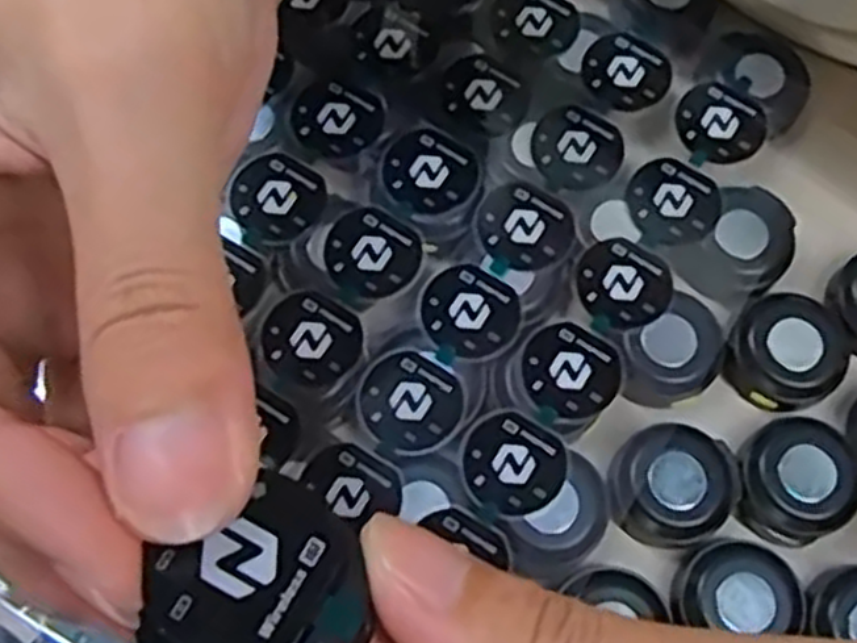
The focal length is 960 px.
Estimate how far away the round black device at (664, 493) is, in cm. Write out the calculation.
Edge pixels: (608, 483), (736, 483)
Real span ≈ 3.1 cm
Span in the image = 736 − 608 = 128 px
Distance from the camera = focal length × real span ÷ span in the image = 960 × 3.1 ÷ 128 = 23.2 cm
